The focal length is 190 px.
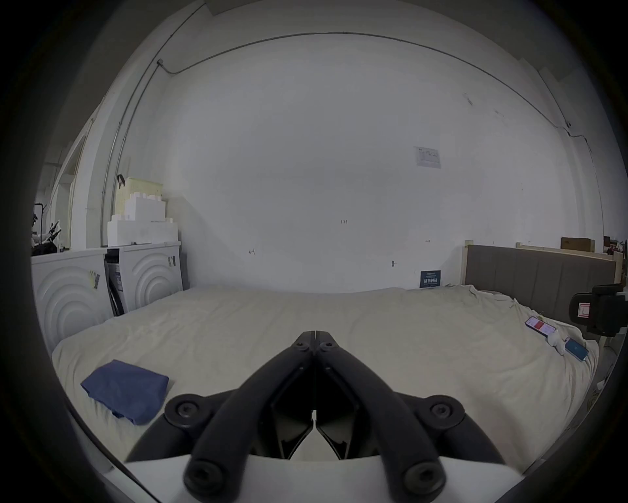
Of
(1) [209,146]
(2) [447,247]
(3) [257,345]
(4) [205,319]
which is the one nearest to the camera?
(3) [257,345]

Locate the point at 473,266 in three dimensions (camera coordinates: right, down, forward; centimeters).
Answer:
(108.4, 9.6, 96.6)

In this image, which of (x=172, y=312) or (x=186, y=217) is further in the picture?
(x=186, y=217)

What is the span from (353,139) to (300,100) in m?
0.55

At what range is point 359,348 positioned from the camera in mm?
525

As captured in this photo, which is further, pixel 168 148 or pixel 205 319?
pixel 168 148

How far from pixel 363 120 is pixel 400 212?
0.74 meters

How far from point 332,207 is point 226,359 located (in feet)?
3.41

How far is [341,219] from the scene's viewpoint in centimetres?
120.0

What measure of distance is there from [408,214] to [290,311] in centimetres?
97.8

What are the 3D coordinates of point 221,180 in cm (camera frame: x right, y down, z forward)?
(-71.7, -54.8, 124.9)

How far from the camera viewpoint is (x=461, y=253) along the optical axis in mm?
1132

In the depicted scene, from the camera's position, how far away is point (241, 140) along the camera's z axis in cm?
121.1

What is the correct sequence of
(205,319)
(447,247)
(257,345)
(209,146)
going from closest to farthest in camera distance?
1. (257,345)
2. (205,319)
3. (447,247)
4. (209,146)

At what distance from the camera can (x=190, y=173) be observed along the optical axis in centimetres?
126.8

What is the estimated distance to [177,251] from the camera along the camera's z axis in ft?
3.81

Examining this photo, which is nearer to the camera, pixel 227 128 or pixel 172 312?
pixel 172 312

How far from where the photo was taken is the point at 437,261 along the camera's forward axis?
3.809ft

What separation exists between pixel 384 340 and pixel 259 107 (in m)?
1.75

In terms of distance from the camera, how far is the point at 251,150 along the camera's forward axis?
121.2 centimetres

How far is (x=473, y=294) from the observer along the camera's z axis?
2.692 ft

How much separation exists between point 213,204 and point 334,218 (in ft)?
3.05

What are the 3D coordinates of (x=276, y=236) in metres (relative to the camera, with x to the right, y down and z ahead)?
(-0.257, -0.108, 1.244)
